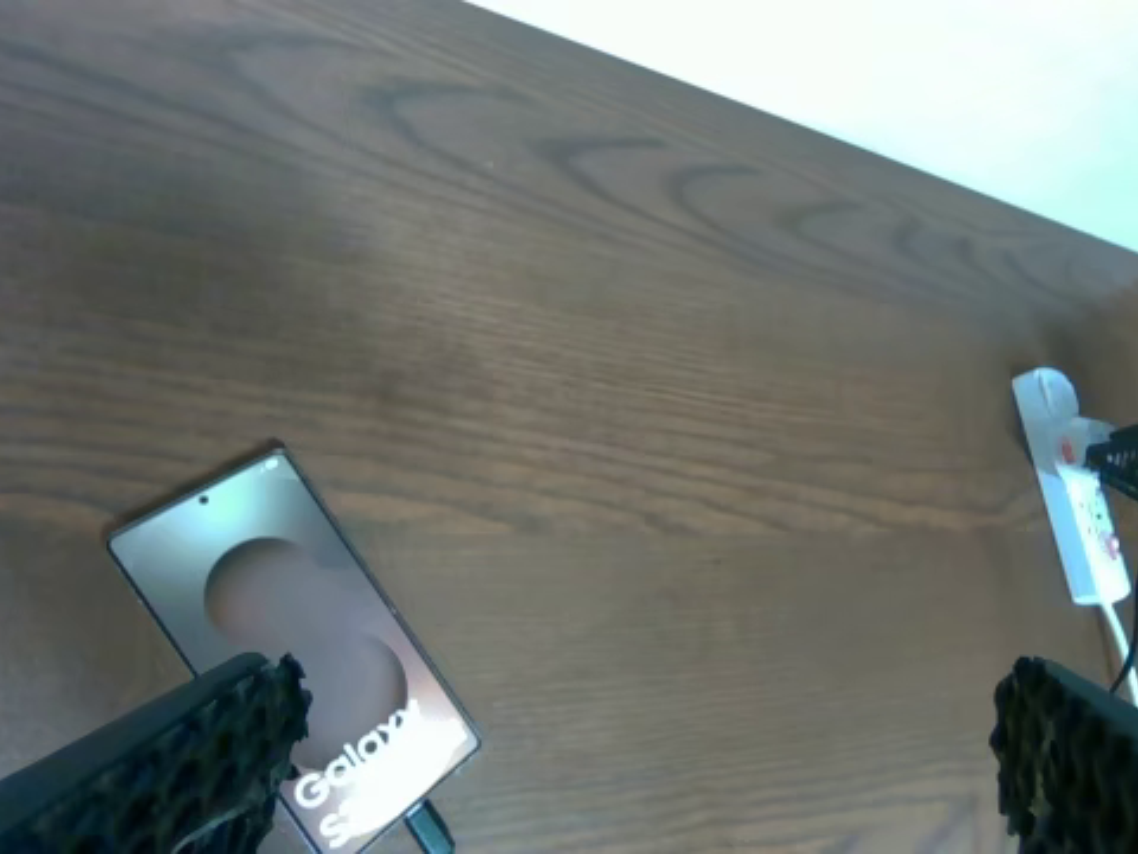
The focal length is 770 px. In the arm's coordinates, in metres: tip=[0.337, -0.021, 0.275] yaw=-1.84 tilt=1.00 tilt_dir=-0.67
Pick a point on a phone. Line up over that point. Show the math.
Phone: at (243, 565)
Where the gripper would land: (293, 748)
Error right in the picture: about -0.033 m
Error up in the picture: about 0.070 m
Picture right, in the arm's axes = (cos(yaw), sin(yaw)) = (cos(-1.84), sin(-1.84)) = (-0.266, -0.964)
Picture up, in the arm's axes = (-sin(yaw), cos(yaw)) = (0.964, -0.266)
Move = error right * picture right + error up * picture up = -0.033 * (-0.266, -0.964) + 0.070 * (0.964, -0.266) = (0.076, 0.013) m
Target = tip + move = (0.337, -0.021) + (0.076, 0.013) = (0.413, -0.008) m
Length of the move = sqrt(0.076^2 + 0.013^2) = 0.077 m
Already lined up (within 0.02 m)? 0.077 >= 0.02, so no
